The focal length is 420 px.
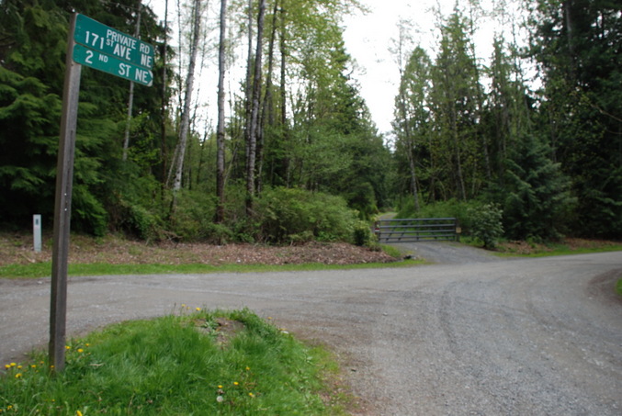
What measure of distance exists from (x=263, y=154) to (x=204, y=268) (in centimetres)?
1179

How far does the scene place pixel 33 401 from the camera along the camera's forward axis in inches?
112

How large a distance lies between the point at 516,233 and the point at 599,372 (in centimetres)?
2002

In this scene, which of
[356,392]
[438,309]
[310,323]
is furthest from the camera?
[438,309]

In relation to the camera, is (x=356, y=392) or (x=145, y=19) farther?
(x=145, y=19)

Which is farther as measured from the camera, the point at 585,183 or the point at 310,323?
the point at 585,183

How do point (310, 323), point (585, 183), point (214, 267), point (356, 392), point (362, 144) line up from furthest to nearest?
point (362, 144)
point (585, 183)
point (214, 267)
point (310, 323)
point (356, 392)

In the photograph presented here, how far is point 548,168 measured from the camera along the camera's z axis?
23094 millimetres

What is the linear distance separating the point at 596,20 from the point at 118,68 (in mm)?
33199

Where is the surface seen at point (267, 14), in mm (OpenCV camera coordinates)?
(-2178, -9777, 21062)

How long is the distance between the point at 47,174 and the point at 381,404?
11.5m

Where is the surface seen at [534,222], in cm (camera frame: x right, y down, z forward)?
(1228, 81, 2297)

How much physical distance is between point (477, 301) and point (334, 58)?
17.8 metres

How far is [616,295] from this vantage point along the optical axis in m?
9.33

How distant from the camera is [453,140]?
96.1 ft

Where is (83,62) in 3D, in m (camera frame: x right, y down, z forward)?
(-1.79, -1.14, 3.29)

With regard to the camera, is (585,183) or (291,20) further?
(585,183)

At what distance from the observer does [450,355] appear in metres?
5.30

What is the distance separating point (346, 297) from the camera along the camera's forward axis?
8.49 metres

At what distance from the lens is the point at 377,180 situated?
37.1 meters

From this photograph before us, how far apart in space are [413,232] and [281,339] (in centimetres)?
1789

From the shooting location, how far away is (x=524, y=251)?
20.1m

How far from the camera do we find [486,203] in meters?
25.0
